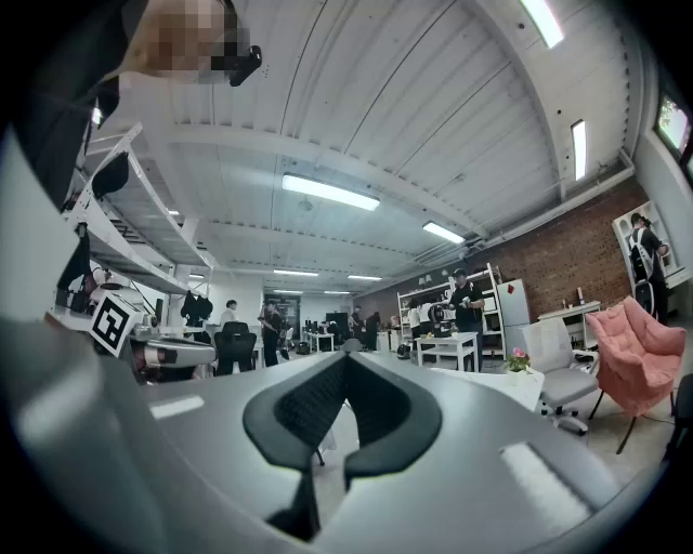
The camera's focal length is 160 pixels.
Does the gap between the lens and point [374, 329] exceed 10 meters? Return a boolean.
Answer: False
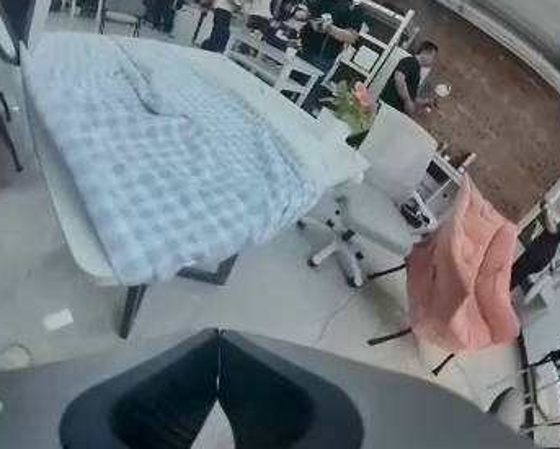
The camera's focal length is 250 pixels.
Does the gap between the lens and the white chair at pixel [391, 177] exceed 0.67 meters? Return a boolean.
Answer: True
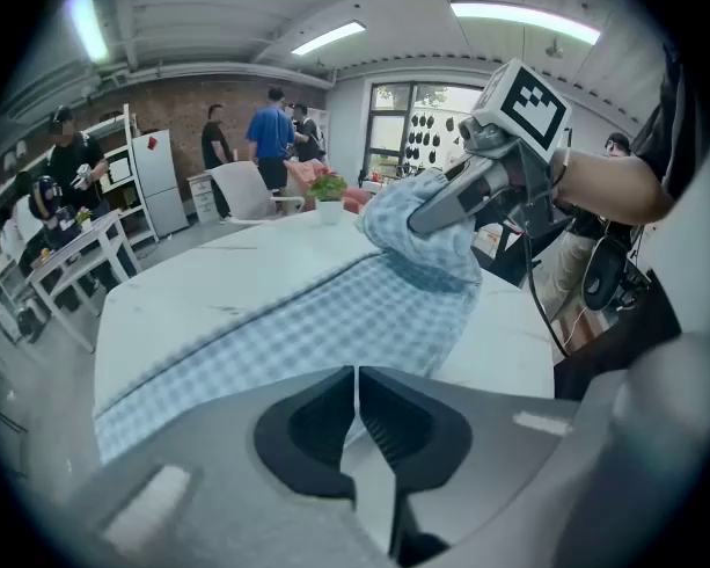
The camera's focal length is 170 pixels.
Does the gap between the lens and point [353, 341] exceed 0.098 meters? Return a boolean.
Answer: True
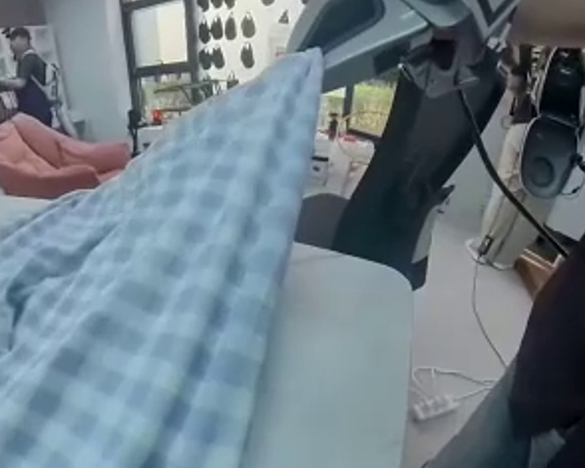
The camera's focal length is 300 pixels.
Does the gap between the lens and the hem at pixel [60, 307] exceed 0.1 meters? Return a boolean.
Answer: True
